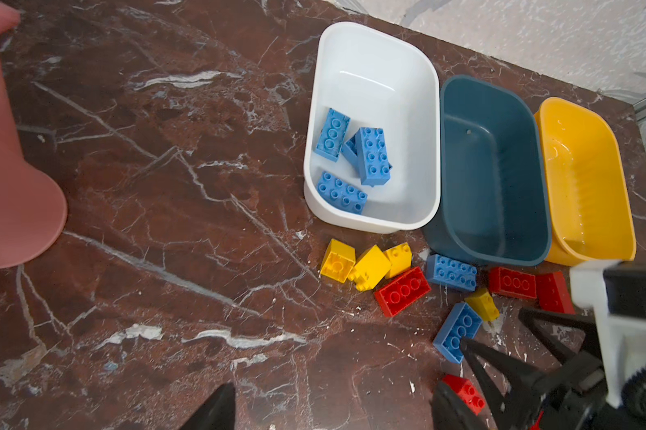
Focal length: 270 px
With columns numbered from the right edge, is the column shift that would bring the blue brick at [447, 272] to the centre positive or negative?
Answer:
positive
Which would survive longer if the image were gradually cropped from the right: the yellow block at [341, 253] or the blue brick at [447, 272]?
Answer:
the yellow block
